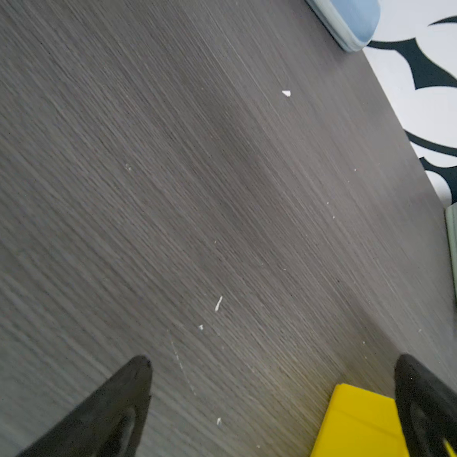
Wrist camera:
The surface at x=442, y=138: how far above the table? 3.2 centimeters
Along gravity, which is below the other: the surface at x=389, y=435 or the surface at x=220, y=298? The surface at x=220, y=298
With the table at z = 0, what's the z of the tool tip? 8.7 centimeters
